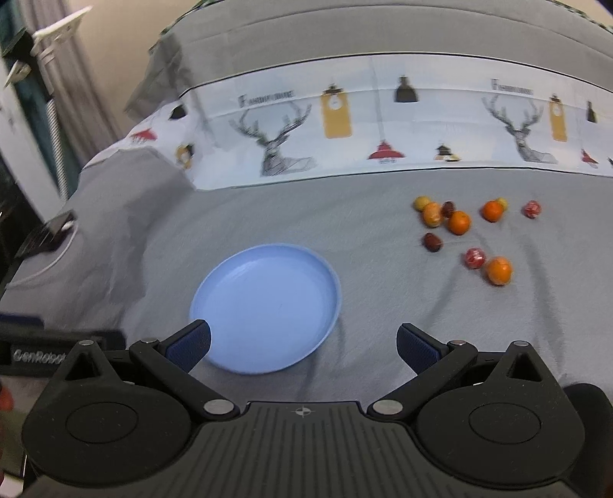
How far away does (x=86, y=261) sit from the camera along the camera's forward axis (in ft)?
1.072

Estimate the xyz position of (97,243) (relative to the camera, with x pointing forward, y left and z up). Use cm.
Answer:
(35.3, 31.5, 2.0)

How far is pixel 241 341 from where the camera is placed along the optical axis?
0.354 m

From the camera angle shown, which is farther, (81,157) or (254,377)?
(81,157)

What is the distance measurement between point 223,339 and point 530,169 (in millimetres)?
679

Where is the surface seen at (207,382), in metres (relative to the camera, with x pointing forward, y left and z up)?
(0.317, 0.121, -0.156)

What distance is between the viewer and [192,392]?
0.202 ft

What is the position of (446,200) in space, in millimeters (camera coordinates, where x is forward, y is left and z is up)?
(457, -250, 100)

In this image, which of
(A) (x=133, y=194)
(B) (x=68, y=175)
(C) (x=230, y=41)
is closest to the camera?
(A) (x=133, y=194)

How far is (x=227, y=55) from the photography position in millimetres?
539

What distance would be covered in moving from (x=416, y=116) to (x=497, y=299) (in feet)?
1.486

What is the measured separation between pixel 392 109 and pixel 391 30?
0.201 metres

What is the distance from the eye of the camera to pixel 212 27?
0.504 meters

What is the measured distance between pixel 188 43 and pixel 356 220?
0.604 m

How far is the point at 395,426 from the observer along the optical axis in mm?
50

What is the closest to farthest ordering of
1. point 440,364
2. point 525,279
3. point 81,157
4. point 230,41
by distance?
point 440,364, point 525,279, point 230,41, point 81,157

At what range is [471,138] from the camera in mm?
546

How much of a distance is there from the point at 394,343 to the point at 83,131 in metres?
1.102

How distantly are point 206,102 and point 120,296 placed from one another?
19.68 inches

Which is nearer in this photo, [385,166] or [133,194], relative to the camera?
[133,194]

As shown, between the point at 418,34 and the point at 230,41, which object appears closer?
the point at 418,34

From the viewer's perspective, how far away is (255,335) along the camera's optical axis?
357mm

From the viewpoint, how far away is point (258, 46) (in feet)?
1.726
